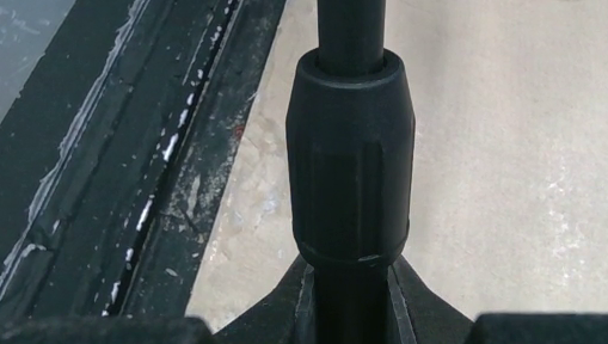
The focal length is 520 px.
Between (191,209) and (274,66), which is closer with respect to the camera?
(191,209)

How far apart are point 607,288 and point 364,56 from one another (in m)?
0.264

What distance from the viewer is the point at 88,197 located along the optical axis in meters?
0.324

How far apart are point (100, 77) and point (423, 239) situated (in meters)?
0.236

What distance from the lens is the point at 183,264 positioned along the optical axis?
31.0 cm

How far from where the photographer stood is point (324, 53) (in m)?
0.086

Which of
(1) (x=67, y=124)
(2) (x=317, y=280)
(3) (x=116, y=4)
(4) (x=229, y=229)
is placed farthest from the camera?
(3) (x=116, y=4)

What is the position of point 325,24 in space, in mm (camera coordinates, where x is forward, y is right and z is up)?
(83, 4, 24)

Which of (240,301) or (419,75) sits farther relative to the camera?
(419,75)

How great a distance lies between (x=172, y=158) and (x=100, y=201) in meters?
0.048

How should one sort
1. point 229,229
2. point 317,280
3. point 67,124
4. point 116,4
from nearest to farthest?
1. point 317,280
2. point 229,229
3. point 67,124
4. point 116,4

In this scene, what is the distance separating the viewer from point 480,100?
335 mm

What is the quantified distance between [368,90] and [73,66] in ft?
1.083

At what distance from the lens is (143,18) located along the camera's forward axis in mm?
381

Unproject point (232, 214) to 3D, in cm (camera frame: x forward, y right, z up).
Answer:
(31.7, -4.1, -2.5)

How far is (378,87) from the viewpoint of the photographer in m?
0.084

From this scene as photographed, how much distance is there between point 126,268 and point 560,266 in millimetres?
246

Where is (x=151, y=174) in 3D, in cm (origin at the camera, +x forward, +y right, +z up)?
(32.9, -9.2, -0.1)

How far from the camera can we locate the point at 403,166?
0.305 ft

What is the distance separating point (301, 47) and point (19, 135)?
189mm

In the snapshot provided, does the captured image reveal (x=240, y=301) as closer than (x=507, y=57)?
Yes

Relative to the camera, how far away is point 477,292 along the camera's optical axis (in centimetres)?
28.3

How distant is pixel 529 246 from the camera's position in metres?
0.291
